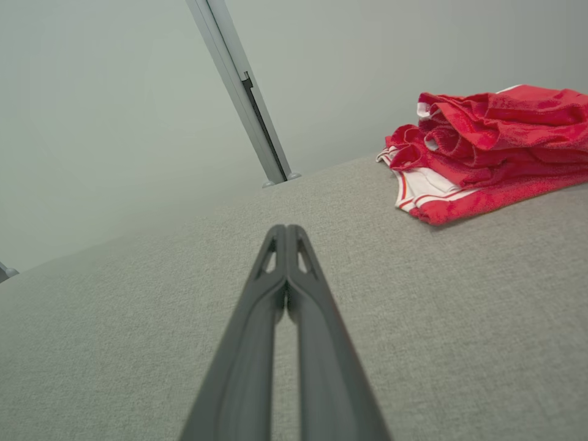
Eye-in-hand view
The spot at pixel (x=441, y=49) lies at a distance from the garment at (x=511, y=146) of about 48.2 centimetres.
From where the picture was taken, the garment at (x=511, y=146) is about 23.9 centimetres away.
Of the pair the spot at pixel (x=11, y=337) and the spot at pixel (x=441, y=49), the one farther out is the spot at pixel (x=441, y=49).
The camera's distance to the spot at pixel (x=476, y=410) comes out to 15.7 centimetres.
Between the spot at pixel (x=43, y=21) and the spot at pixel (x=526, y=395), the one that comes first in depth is the spot at pixel (x=526, y=395).
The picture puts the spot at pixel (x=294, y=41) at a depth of 60.5 centimetres.
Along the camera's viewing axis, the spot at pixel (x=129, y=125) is 71.0 centimetres out.
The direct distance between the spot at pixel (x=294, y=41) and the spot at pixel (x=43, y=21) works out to 52.2 centimetres.
